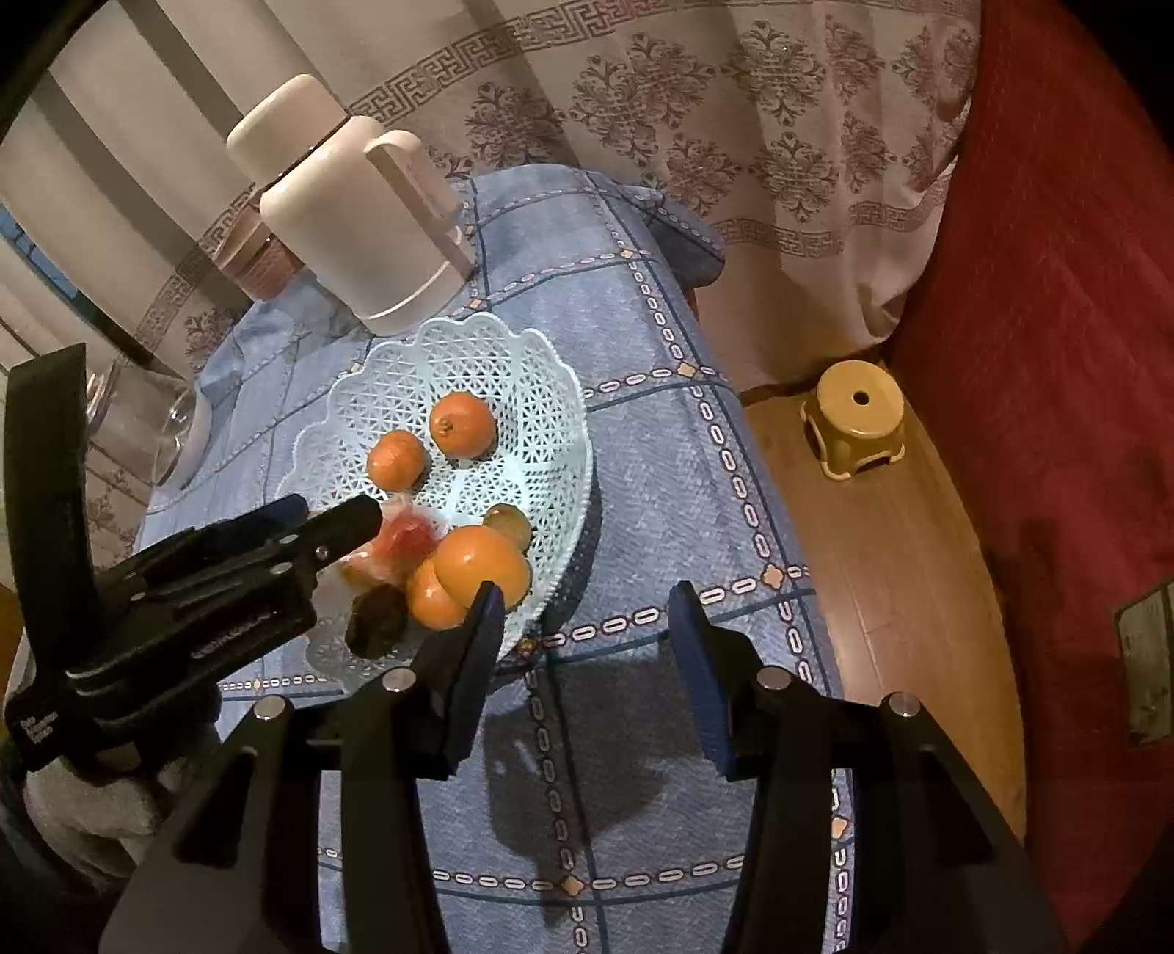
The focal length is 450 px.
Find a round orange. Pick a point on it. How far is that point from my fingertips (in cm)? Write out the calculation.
Where the fingertips would meet: pixel (586, 604), depth ~ 12.9 cm
Round orange: pixel (462, 425), depth ~ 24.7 cm
Forward = object depth - fingertip depth = 24.7 - 12.9 = 11.8 cm
Right of the fingertips ~ -6.8 cm
Down from the fingertips ~ -6.7 cm
Distance = sqrt(forward**2 + right**2 + down**2) = sqrt(11.8**2 + (-6.8)**2 + (-6.7)**2) = 15.2 cm
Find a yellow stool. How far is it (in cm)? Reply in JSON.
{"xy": [853, 415], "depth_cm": 77.7}
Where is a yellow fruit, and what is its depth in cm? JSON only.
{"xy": [475, 555], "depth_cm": 19.0}
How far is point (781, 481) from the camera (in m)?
0.894
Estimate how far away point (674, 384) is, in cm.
25.6
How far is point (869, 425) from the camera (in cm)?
75.9
